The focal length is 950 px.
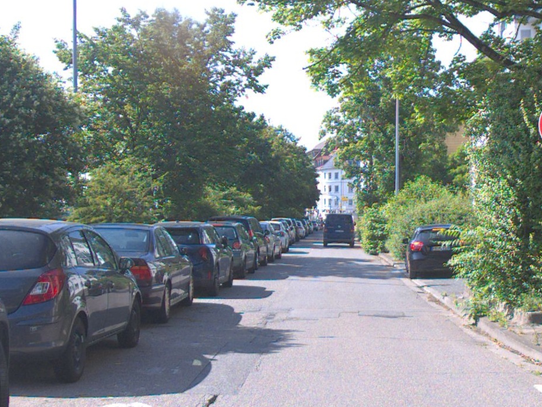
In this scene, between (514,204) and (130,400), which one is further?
(514,204)

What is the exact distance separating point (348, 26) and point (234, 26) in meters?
15.3

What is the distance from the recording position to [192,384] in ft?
29.9

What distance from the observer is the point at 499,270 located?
1418cm

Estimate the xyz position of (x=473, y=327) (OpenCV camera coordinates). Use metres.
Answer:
(3.07, 1.79, 14.21)

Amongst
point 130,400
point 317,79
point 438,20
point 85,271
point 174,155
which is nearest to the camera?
point 130,400

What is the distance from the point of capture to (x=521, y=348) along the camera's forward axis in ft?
37.4

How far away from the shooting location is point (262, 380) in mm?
9252

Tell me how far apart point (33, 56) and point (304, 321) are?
575 centimetres

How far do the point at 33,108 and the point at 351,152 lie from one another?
56.6 metres

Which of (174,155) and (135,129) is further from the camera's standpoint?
(135,129)

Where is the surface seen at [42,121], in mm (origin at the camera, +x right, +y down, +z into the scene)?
(-3187, -1099, 13657)

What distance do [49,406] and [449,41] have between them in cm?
1633

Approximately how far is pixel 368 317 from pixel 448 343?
10.5 ft

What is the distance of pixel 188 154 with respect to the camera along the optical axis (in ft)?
94.1

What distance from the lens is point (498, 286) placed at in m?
14.4

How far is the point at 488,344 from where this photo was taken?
12.1 metres

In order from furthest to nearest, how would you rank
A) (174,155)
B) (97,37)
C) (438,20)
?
1. (174,155)
2. (97,37)
3. (438,20)

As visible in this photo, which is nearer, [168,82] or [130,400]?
[130,400]

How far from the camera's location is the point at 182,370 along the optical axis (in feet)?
32.5

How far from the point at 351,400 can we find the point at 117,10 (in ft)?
76.0

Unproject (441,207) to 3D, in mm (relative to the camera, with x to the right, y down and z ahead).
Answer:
(6288, 151, 34674)

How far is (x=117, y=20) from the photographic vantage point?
98.1ft
